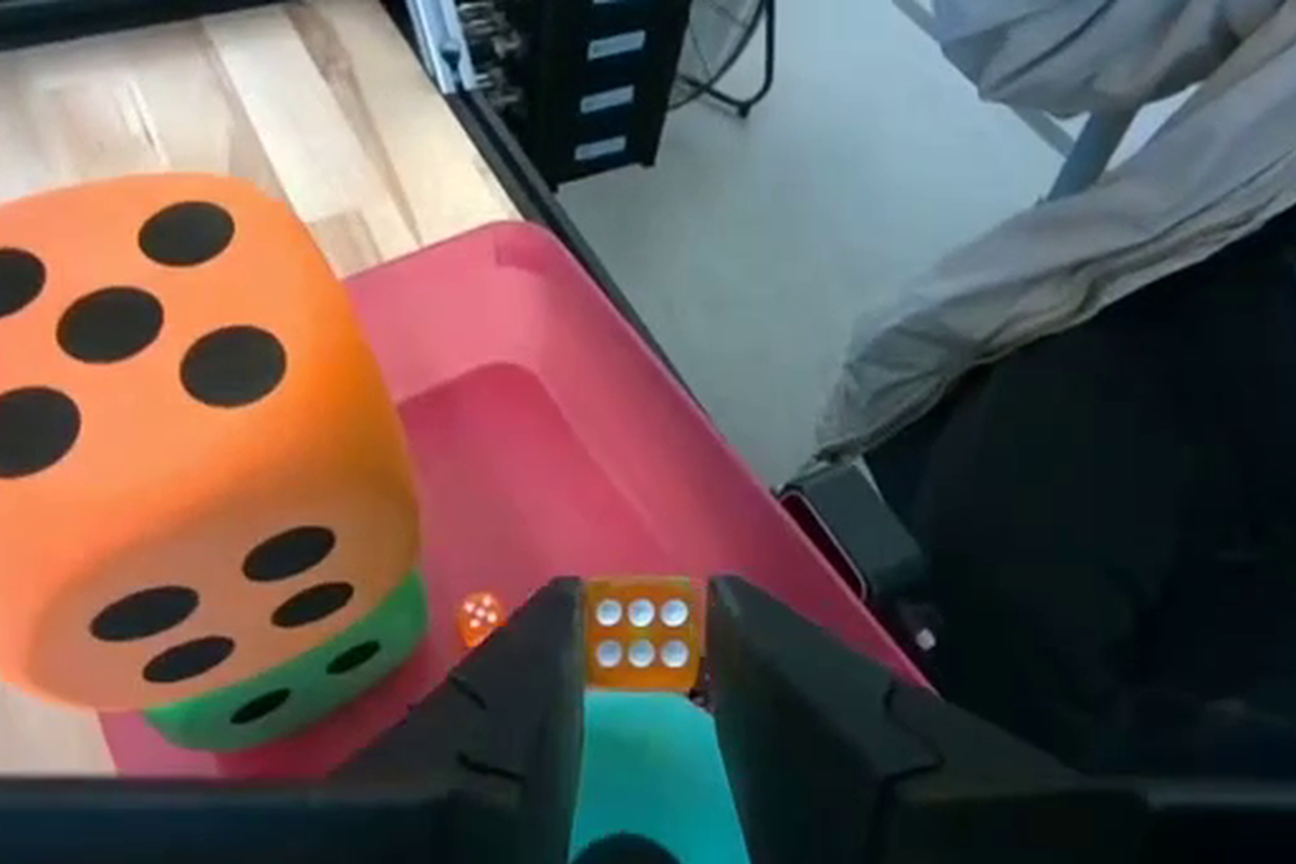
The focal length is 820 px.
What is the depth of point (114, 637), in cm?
14.0
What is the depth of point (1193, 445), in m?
0.51
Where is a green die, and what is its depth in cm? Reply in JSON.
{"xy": [251, 711], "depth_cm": 22.2}
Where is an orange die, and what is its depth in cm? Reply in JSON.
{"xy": [132, 440], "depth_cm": 12.5}
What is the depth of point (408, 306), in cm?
30.0
